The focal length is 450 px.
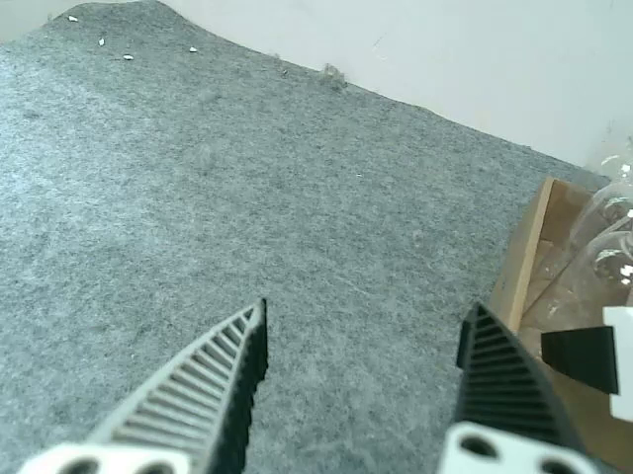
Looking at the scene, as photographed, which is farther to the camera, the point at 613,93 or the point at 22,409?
the point at 613,93

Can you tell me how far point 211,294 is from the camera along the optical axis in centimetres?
28.9

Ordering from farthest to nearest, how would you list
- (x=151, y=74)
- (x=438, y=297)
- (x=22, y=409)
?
(x=151, y=74)
(x=438, y=297)
(x=22, y=409)

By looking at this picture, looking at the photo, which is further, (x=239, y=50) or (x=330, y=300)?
(x=239, y=50)

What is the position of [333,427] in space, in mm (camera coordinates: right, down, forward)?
(10, 104, 252)

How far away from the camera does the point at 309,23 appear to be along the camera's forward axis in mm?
529

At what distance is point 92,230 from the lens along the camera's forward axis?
1.020 ft

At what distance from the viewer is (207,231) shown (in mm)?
325

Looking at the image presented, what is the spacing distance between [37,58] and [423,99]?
418mm

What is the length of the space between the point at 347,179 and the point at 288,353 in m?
0.182

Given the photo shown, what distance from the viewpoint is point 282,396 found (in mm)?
256

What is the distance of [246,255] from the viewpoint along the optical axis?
0.316 metres

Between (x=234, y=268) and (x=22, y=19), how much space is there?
1.977 feet

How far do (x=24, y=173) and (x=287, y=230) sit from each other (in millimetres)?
206

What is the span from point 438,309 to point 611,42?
310 millimetres

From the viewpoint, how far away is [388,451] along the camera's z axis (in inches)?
9.71

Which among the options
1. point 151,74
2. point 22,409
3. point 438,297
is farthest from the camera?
point 151,74

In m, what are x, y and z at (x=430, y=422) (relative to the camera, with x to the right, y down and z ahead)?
(0.067, 0.105, 0.261)

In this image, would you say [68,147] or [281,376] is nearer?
[281,376]

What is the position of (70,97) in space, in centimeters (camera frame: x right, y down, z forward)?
(-22.7, -13.4, 41.5)

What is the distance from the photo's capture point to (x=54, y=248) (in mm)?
299

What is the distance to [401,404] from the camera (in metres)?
0.265

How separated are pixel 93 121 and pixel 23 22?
0.391 metres
